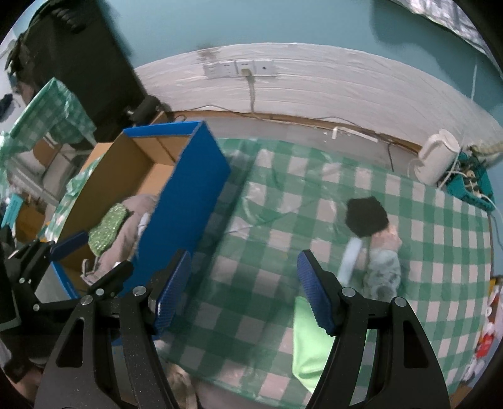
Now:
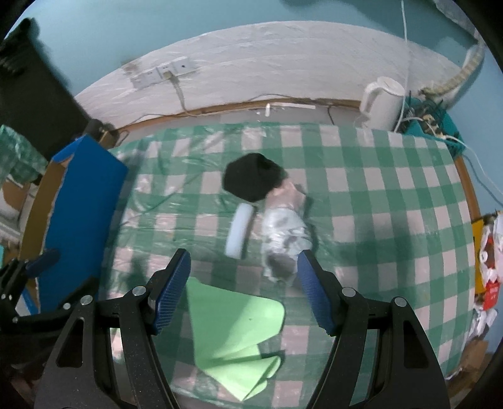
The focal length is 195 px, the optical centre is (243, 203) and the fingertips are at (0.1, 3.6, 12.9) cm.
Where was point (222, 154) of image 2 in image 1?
[337, 186]
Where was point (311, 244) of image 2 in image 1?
[400, 281]
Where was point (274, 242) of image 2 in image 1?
[384, 277]
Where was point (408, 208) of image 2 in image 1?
[454, 262]
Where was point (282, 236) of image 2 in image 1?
[390, 273]
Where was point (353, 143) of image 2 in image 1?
[431, 202]
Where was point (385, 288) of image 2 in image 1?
[429, 320]
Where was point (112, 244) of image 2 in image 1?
[212, 251]
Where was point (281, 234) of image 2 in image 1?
[390, 272]
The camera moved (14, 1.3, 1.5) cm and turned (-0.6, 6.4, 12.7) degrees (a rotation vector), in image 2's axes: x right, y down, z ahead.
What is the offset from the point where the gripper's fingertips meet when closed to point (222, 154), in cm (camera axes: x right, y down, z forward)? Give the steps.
In image 1: (337, 186)
Lens distortion: too large to triangulate
Depth ≈ 28.3 cm
Right of the camera ≈ -3.1 cm
Down from the camera ≈ -7.3 cm
Offset = (right, down, depth) − fingertips = (-3.1, -7.3, 28.3) − (0.1, 3.6, 12.9) = (-3.2, -10.9, 15.4) cm
Would the fingertips close on that exact spot? no
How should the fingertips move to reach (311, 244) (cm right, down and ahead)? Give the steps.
In image 1: (400, 281)
Lens distortion: too large to triangulate
Depth ≈ 19.7 cm
Right of the camera ≈ 7.3 cm
Down from the camera ≈ 4.4 cm
Offset = (right, down, depth) − fingertips = (7.3, 4.4, 19.7) − (0.1, 3.6, 12.9) = (7.2, 0.8, 6.8) cm
Would the fingertips close on that exact spot? no
